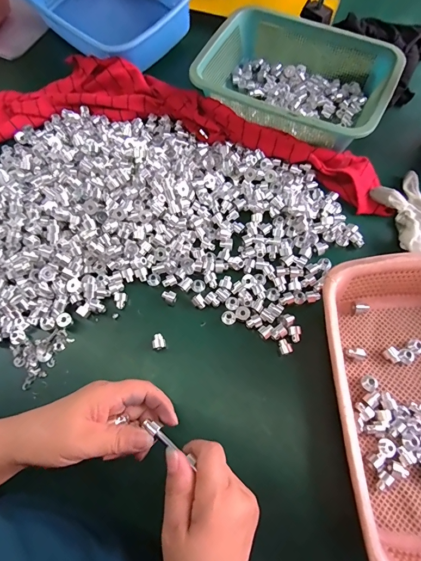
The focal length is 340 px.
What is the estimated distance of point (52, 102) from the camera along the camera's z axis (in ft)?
1.736

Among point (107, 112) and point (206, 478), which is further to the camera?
point (107, 112)

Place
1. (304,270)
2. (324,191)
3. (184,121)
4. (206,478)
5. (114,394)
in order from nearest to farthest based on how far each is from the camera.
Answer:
(206,478), (114,394), (304,270), (324,191), (184,121)

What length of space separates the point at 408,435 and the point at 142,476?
0.901 ft

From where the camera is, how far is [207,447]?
0.282 metres

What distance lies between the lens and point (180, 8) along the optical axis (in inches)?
20.85

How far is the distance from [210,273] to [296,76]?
37.1 cm

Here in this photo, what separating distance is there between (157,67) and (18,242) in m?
0.440

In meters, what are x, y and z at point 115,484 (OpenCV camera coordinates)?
(-0.092, 0.196, 0.325)

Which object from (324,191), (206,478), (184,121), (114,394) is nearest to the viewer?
(206,478)

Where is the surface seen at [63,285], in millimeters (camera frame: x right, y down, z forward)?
(-177, 6, 407)

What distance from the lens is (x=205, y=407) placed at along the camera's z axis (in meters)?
0.380

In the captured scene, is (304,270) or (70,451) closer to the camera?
(70,451)

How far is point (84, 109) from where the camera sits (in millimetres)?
530

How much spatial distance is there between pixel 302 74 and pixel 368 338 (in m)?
0.431

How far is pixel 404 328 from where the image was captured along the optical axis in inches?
15.86

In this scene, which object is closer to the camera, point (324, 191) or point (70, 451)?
point (70, 451)

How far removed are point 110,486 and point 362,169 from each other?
1.597 feet

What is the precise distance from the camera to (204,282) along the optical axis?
0.422 meters

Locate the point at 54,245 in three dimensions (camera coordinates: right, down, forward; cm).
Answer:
(-19.4, -4.3, 41.8)

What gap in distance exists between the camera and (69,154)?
0.469 metres

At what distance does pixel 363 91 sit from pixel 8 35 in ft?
2.140

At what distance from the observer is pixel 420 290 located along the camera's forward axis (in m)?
0.402
